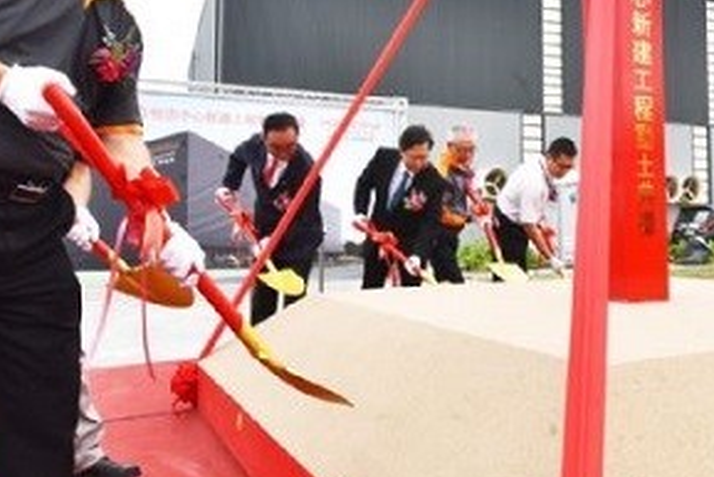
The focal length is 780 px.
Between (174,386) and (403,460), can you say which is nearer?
(403,460)

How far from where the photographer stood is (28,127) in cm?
145

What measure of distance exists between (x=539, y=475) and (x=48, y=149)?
1060mm

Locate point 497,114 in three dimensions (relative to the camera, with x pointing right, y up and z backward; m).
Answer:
(3.61, 3.16, -19.56)

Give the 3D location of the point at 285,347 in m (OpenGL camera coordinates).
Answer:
(-0.25, -0.40, -2.98)

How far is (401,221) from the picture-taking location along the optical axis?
5.48 meters

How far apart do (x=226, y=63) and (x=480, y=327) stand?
15773mm

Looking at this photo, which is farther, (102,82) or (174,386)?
(174,386)

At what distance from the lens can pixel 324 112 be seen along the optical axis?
35.0 feet

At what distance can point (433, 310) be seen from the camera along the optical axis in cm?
241

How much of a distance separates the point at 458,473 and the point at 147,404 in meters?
2.58

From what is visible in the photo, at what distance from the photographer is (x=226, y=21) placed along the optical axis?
16905 mm

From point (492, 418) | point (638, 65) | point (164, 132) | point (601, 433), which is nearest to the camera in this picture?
point (601, 433)

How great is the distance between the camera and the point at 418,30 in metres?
18.6

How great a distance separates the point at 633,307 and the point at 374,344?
0.77m

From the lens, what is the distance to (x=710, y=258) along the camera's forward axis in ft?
51.5

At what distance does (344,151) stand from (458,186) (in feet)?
14.1

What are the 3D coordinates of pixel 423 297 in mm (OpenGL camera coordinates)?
(243, -206, -2791)

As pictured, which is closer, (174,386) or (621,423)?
(621,423)

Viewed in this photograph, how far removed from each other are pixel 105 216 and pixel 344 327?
8289 mm

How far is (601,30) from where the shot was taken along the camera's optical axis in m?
1.43

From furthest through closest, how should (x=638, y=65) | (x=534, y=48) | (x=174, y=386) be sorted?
(x=534, y=48)
(x=174, y=386)
(x=638, y=65)

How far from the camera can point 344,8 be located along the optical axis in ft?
59.8
